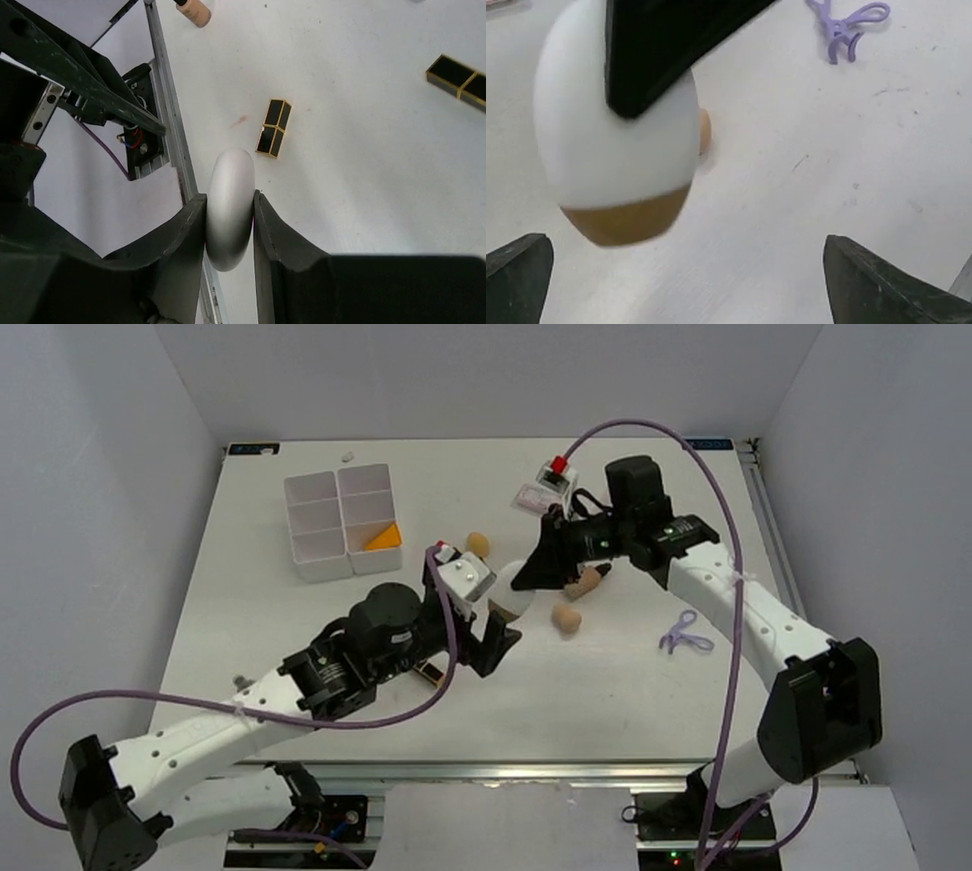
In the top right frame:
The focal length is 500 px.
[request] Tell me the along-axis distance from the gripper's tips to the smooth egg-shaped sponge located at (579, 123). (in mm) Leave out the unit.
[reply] 47
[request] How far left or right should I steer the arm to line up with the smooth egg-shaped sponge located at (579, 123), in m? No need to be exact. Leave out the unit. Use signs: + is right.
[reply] -0.04
